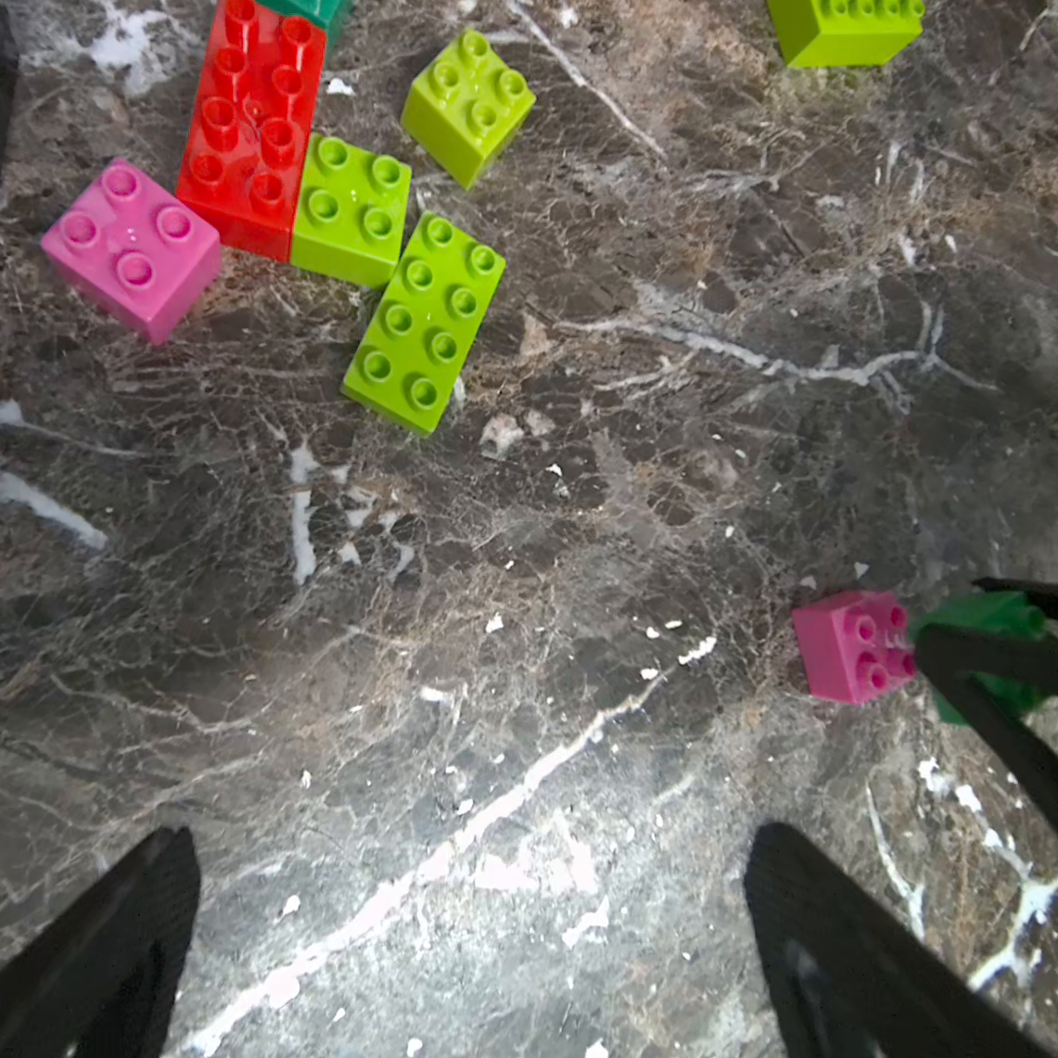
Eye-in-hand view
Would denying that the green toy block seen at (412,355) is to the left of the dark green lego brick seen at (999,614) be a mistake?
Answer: yes
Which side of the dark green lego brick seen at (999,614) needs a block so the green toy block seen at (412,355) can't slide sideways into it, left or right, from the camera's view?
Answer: left
